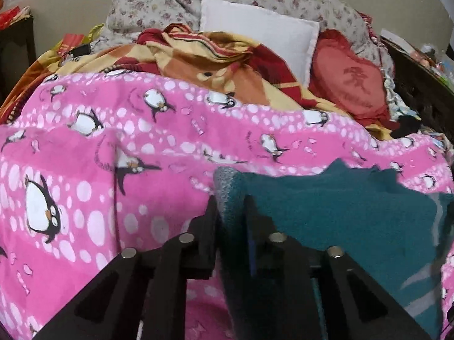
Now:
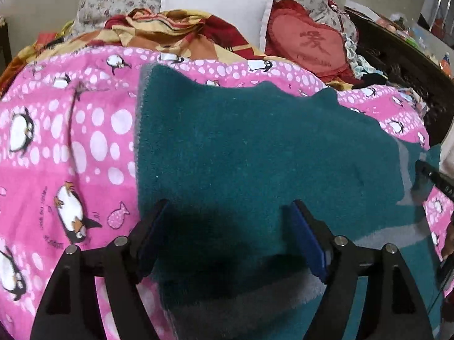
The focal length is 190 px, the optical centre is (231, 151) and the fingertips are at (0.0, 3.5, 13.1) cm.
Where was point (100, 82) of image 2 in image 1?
[139, 135]
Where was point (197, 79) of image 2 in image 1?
[251, 131]
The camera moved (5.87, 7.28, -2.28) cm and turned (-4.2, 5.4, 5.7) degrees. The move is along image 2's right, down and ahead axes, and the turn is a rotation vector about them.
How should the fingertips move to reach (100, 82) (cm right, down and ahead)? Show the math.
Match in image 1: (139, 135)
Lens distortion: too large to triangulate
Depth by eye ≈ 19.8 cm
Right of the camera ≈ -17.6 cm
Down from the camera ≈ -9.2 cm
From the fingertips = (right, down, depth) - fingertips = (-17.6, -9.2, 19.8) - (0.0, 3.5, 13.1) = (-17.6, -12.7, 6.7) cm
If I closed now, would that point be between the fingertips? no
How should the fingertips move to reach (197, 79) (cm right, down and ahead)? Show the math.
Match in image 1: (251, 131)
Lens distortion: too large to triangulate
Depth by eye ≈ 31.2 cm
Right of the camera ≈ -5.9 cm
Down from the camera ≈ -12.6 cm
From the fingertips = (right, down, depth) - fingertips = (-5.9, -12.6, 31.2) - (0.0, 3.5, 13.1) = (-5.9, -16.1, 18.1) cm
If I closed now, would that point be between the fingertips? no
